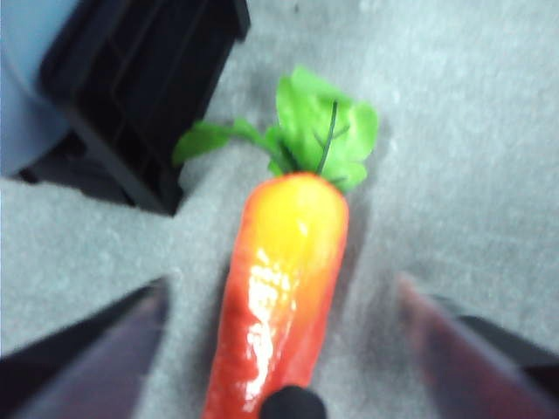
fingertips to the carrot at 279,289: 1 cm
